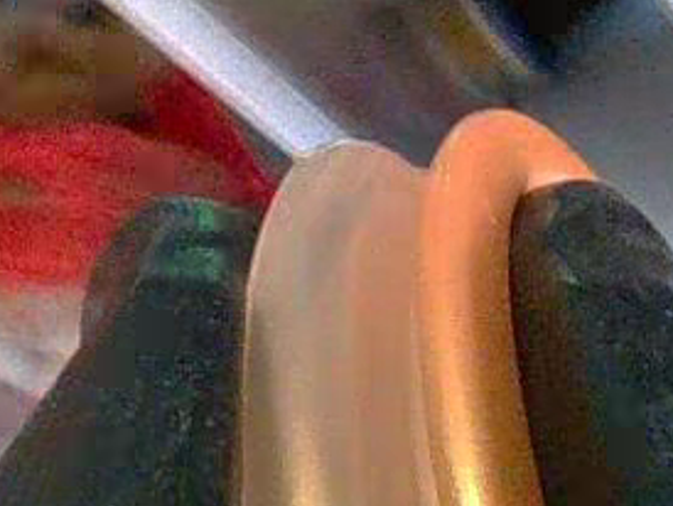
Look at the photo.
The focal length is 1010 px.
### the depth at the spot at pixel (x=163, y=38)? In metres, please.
0.365 m

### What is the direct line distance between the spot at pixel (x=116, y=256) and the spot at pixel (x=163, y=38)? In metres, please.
0.293 m

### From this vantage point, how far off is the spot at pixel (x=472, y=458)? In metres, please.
0.072 m

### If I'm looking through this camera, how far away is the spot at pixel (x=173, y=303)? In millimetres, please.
76 mm

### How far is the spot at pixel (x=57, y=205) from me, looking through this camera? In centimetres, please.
46.7 cm

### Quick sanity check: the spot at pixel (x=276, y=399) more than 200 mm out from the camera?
No

